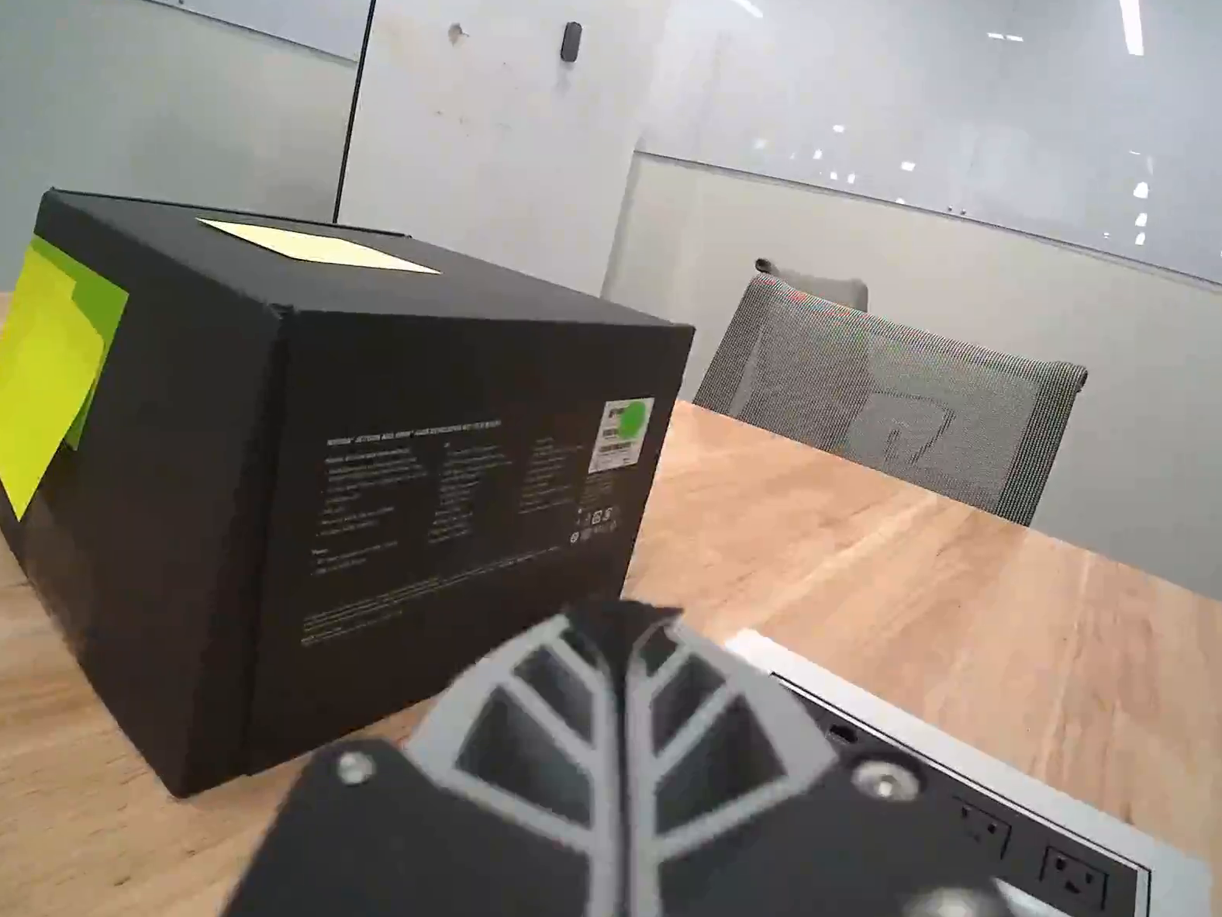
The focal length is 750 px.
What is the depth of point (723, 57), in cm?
284.0
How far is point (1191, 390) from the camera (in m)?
1.984
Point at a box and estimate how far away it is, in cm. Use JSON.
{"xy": [326, 478], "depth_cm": 21.5}
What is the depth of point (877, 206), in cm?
252.7
